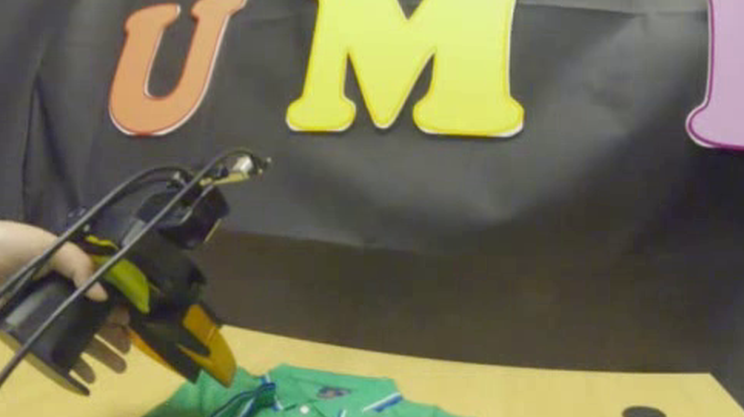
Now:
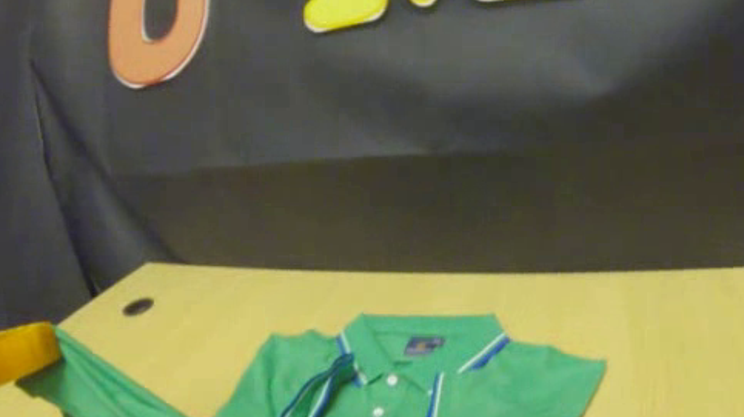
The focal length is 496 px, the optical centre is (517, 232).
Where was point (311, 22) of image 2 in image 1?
[291, 121]
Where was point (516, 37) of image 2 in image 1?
[446, 165]
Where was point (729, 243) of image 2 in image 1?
[592, 346]
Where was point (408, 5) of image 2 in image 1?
[370, 124]
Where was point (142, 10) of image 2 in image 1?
[150, 64]
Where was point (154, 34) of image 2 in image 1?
[156, 91]
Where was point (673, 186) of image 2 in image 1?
[549, 296]
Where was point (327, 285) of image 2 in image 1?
[254, 340]
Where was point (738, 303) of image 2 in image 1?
[593, 392]
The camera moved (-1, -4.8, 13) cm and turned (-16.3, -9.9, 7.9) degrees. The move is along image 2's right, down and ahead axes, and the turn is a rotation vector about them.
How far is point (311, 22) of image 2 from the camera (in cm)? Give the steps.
Same point in image 1: (291, 121)
Lens distortion: too large to triangulate
Depth by eye ~ 49.5 cm
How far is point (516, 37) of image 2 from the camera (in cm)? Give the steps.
Same point in image 1: (446, 165)
Lens distortion: too large to triangulate
Depth by eye ~ 45.7 cm
